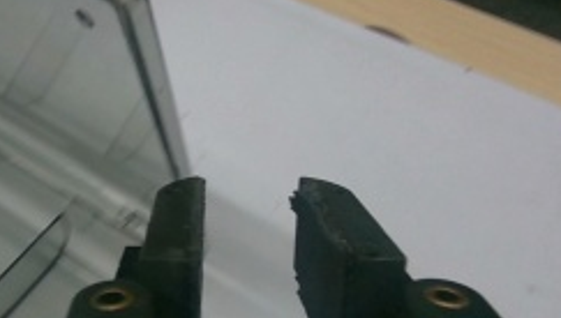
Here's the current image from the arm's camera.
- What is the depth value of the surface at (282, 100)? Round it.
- 11 inches
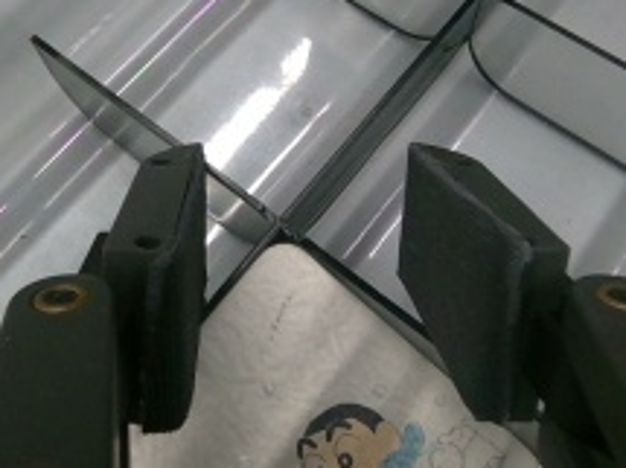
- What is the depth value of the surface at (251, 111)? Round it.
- 5 inches
